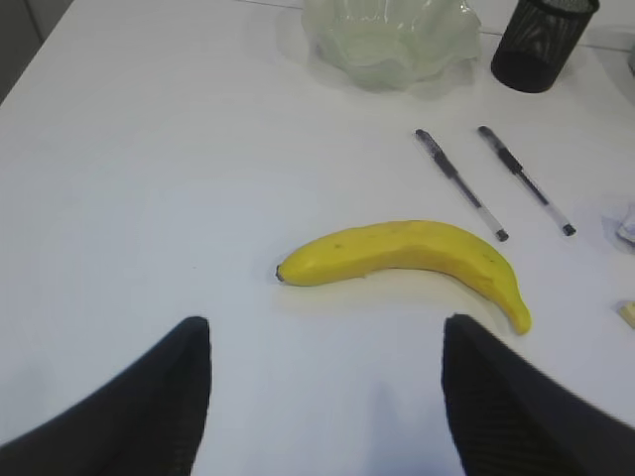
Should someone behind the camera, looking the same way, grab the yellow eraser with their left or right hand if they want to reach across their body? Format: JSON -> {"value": "left"}
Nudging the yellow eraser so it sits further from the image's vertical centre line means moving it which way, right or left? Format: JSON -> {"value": "right"}
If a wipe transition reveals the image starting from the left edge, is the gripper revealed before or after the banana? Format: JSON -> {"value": "before"}
